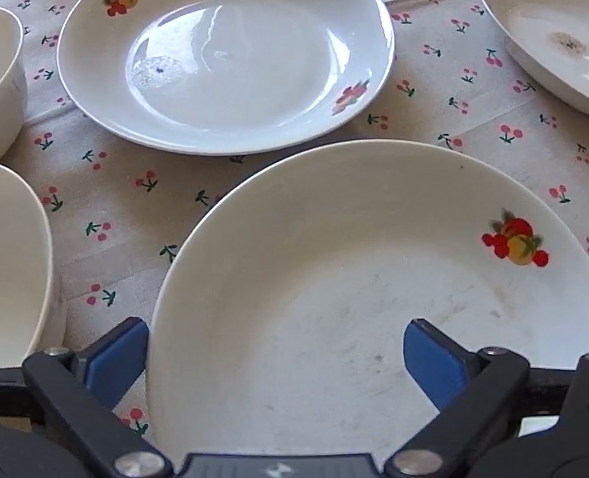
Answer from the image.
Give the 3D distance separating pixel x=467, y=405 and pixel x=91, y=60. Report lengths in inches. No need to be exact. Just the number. 10
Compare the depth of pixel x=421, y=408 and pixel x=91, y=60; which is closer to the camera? pixel x=421, y=408
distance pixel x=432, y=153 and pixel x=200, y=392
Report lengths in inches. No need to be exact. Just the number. 5
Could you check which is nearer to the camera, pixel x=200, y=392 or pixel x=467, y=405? pixel x=467, y=405
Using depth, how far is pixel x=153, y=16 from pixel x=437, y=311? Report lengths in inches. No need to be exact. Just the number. 9
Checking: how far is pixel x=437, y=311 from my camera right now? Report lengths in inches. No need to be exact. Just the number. 7
